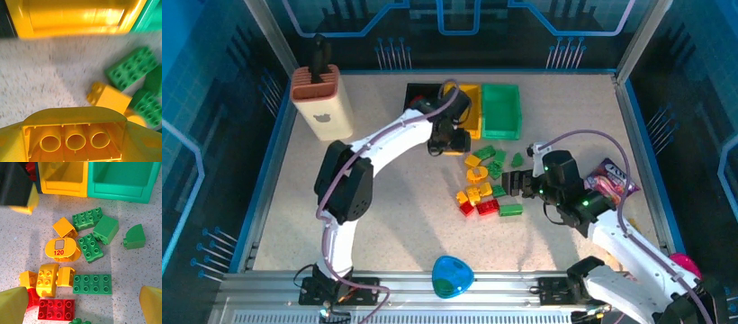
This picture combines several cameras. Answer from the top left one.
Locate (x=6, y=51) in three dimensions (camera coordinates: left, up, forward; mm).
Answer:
(91, 36, 153)

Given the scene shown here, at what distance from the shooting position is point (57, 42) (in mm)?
165

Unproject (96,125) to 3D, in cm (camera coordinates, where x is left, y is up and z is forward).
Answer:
(-1.1, -3.1, 9.2)

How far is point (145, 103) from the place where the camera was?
0.18m

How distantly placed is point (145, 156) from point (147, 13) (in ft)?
0.42

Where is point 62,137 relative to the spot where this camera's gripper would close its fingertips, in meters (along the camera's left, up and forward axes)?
(0.008, -0.007, 0.002)

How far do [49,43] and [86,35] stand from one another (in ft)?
0.16

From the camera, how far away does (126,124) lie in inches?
3.27

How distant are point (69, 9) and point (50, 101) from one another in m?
0.11

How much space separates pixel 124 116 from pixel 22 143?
6.5 centimetres

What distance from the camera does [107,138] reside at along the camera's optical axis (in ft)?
0.29

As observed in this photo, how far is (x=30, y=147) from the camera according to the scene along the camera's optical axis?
0.09 metres

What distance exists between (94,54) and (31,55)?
0.266 feet

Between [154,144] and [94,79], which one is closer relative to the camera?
[154,144]

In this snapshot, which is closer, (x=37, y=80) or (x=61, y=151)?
(x=61, y=151)

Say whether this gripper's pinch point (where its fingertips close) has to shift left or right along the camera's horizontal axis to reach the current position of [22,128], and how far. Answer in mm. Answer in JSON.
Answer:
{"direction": "left", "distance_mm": 30}

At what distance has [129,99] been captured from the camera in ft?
0.54

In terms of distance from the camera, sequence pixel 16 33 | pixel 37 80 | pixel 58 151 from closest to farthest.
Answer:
pixel 58 151
pixel 16 33
pixel 37 80

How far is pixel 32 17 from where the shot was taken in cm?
11.3

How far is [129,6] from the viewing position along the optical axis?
12.8cm

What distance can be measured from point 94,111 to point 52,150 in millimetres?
38

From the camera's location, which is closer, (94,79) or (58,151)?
(58,151)

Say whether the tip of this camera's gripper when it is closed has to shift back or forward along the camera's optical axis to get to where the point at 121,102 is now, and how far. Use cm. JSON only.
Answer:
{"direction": "forward", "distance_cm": 6.9}

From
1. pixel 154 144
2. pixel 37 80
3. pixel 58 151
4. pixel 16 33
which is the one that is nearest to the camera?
pixel 154 144

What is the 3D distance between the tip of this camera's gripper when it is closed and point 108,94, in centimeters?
7.6

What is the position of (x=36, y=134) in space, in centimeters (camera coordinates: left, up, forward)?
(3.0, -3.6, 8.8)

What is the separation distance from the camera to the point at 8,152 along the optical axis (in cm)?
6.1
